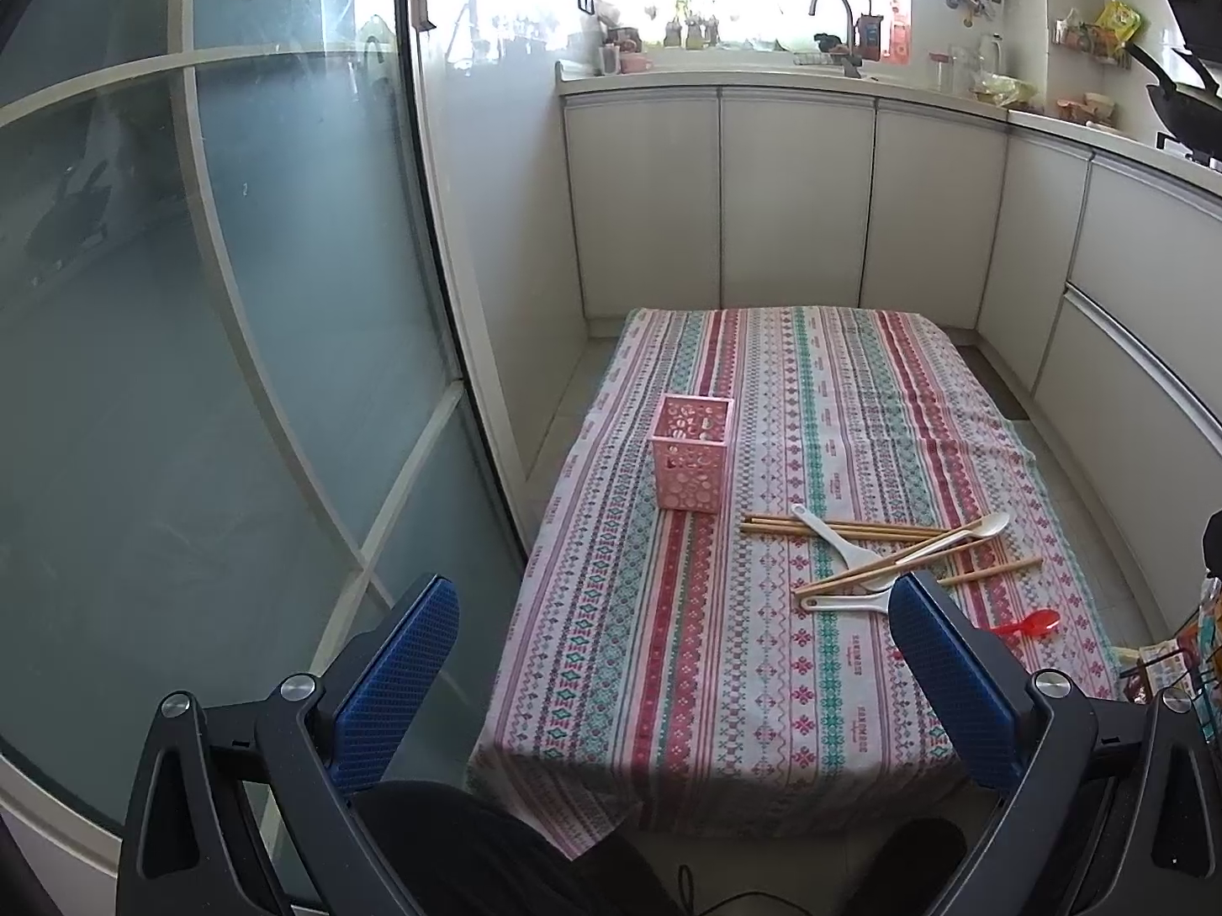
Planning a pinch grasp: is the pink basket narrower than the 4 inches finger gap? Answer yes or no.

Yes.

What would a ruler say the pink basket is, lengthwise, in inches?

4.8

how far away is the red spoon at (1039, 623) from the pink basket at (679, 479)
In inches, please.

15.9

